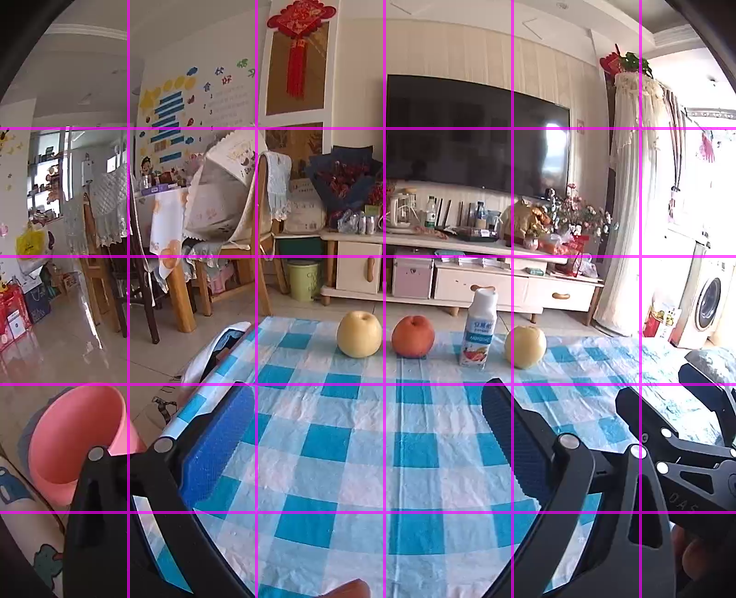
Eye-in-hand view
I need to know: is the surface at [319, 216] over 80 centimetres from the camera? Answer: yes
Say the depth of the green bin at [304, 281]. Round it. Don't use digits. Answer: one hundred seventy-one centimetres
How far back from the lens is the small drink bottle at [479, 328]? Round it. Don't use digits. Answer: forty-five centimetres
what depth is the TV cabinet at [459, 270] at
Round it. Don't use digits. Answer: one hundred fifty centimetres
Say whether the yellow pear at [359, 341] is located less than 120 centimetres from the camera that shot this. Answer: yes
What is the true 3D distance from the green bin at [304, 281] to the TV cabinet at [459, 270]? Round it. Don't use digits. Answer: ninety-two centimetres
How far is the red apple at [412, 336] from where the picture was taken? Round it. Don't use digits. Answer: forty-eight centimetres
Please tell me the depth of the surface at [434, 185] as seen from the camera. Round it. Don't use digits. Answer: one hundred sixty-three centimetres
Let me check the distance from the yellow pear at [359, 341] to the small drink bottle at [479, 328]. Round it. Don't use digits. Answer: twenty centimetres
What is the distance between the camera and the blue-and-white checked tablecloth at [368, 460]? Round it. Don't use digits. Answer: thirty centimetres
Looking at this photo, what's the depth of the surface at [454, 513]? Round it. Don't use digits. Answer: twenty-three centimetres
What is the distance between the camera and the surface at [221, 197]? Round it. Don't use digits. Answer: one hundred twenty-nine centimetres
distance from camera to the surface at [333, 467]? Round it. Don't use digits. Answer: twenty-nine centimetres
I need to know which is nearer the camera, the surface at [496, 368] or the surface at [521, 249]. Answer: the surface at [496, 368]
